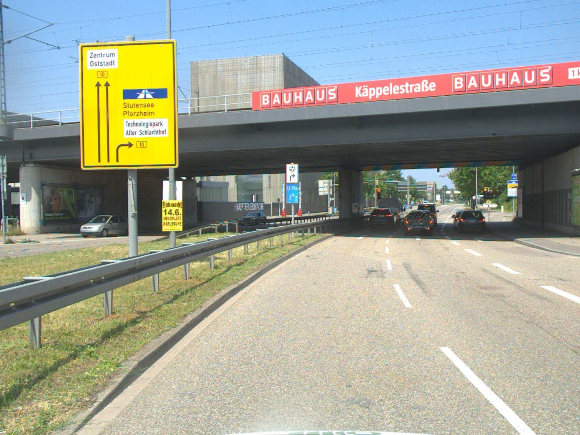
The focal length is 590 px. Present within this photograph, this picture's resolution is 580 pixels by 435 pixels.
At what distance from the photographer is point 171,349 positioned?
21.5ft

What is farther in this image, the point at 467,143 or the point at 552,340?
the point at 467,143

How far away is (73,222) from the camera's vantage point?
45.4m

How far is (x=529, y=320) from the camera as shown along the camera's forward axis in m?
8.94

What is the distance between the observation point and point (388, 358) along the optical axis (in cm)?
643

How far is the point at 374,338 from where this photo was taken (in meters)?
7.55

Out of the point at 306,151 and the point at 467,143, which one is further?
the point at 306,151

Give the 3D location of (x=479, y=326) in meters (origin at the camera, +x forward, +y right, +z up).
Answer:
(8.54, 2.78, -1.52)

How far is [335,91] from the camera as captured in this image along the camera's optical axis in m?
30.9

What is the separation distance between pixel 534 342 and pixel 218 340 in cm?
402

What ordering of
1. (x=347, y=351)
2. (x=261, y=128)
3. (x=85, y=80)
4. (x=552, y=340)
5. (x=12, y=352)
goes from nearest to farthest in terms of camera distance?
(x=12, y=352), (x=347, y=351), (x=552, y=340), (x=85, y=80), (x=261, y=128)

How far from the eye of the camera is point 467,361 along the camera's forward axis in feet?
20.9

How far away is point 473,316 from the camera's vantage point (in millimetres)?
9234

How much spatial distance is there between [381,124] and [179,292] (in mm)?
23895

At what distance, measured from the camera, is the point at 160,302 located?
360 inches

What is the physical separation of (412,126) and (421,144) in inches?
72.6

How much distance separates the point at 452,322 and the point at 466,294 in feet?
10.5

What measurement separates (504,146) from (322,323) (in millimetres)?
29909

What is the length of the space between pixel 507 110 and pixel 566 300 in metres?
20.6

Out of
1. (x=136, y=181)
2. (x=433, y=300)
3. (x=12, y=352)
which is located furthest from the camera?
(x=136, y=181)

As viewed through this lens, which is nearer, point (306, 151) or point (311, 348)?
point (311, 348)

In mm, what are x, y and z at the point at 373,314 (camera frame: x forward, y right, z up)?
(9294, 1328, -1475)

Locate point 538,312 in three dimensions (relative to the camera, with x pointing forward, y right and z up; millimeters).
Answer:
(9642, 4125, -1509)
